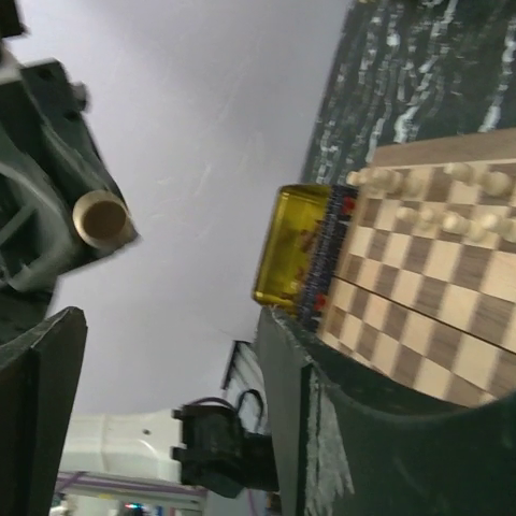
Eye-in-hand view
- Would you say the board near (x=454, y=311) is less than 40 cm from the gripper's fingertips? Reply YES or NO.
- YES
